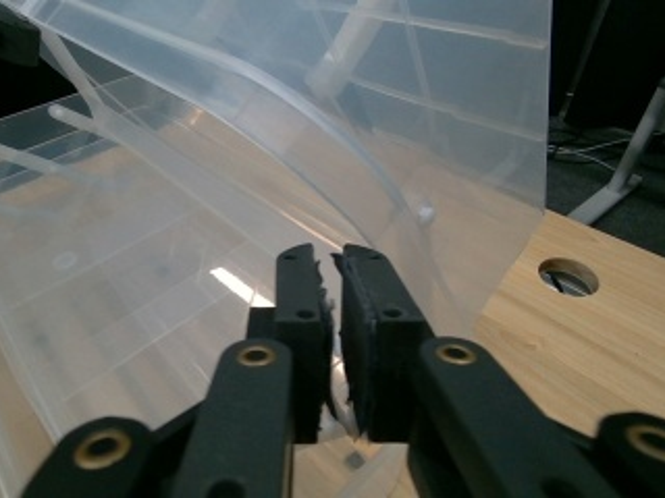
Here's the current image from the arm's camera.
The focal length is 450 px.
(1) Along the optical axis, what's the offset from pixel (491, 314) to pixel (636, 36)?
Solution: 131 cm
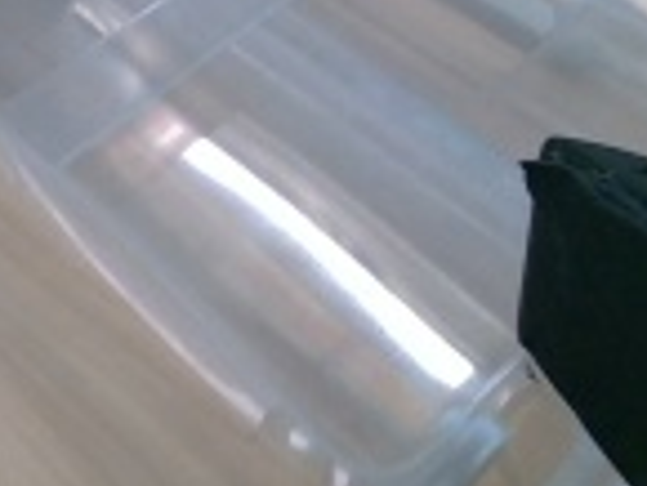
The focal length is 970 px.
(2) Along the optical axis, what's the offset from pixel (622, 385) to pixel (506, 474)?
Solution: 21 cm
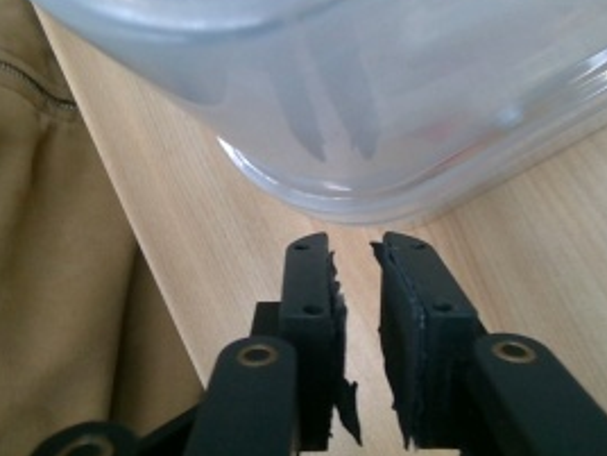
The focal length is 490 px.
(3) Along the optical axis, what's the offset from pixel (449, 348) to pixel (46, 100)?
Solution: 21 cm
